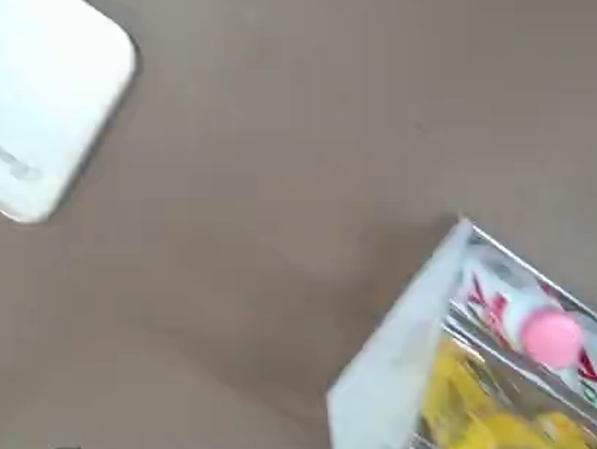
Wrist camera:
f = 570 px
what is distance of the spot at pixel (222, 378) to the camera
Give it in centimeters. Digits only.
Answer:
60.2
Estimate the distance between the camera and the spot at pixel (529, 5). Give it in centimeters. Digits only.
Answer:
55.4
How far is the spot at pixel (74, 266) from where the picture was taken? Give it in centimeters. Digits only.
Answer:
58.7
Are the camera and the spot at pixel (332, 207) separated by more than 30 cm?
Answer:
yep
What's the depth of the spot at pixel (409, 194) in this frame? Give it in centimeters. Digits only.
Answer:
57.6
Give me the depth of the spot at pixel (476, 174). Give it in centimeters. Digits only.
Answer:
57.3
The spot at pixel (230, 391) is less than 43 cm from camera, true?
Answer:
nope
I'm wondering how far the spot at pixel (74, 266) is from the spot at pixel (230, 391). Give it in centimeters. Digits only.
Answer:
21.4
